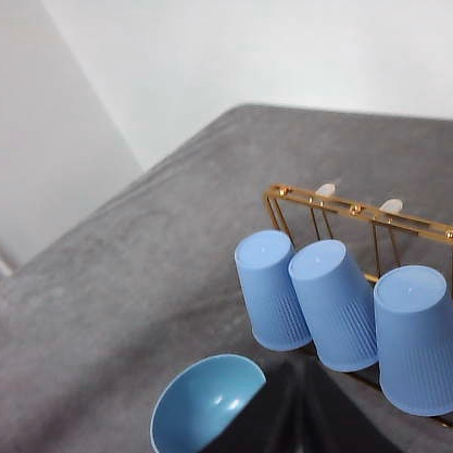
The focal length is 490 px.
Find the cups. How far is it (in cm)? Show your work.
Location: (420, 338)
Opposite edges: (394, 268), (439, 415)
Size in pixels = √((439 - 394)² + (415 - 268)²) = 154 px
Actual size ≈ 12.5 cm
Distance from the camera = focal length × actual size / size in pixels = 490 × 12.5 / 154 = 39.8 cm
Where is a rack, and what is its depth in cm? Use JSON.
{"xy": [375, 212], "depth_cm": 41.8}
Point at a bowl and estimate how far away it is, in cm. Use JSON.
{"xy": [206, 407], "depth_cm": 51.5}
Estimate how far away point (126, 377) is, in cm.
60.8
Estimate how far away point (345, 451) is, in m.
0.080
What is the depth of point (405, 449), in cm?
43.6
